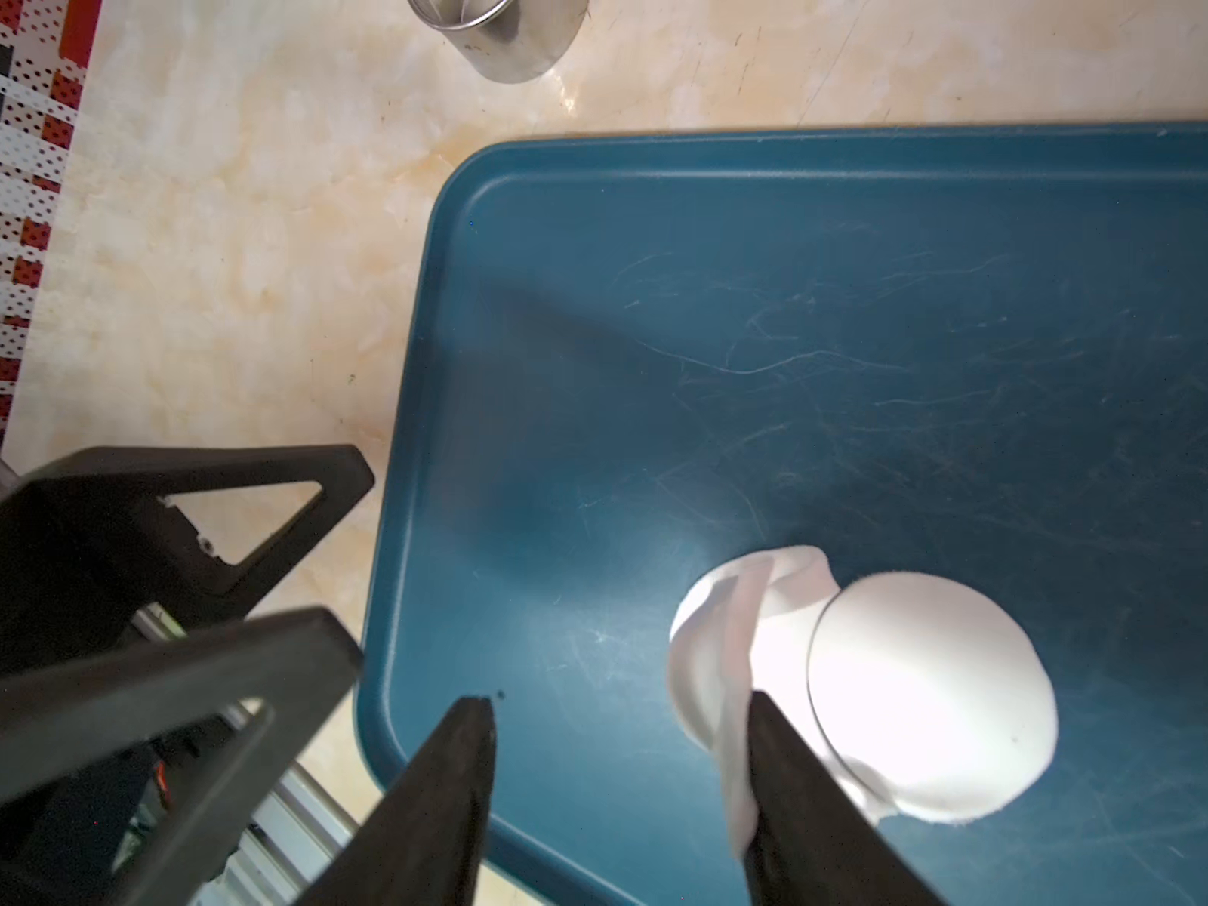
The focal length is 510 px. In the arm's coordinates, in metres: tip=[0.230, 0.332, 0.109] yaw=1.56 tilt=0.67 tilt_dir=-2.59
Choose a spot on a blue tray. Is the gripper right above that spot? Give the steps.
Blue tray: pixel (964, 353)
Where the gripper would land: (708, 622)
Error right in the picture ~ 0.079 m
Error up in the picture ~ 0.082 m
Picture right, in the arm's axes = (cos(yaw), sin(yaw)) = (cos(1.56), sin(1.56)) = (0.011, 1.000)
Picture up, in the arm's axes = (-sin(yaw), cos(yaw)) = (-1.000, 0.011)
Move = error right * picture right + error up * picture up = 0.079 * (0.011, 1.000) + 0.082 * (-1.000, 0.011) = (-0.081, 0.080) m
Goal = tip + move = (0.230, 0.332) + (-0.081, 0.080) = (0.149, 0.412) m
Distance to move = sqrt((-0.081)**2 + 0.080**2) = 0.114 m
Lined up (within 0.02 m)? 0.114 >= 0.02, so no
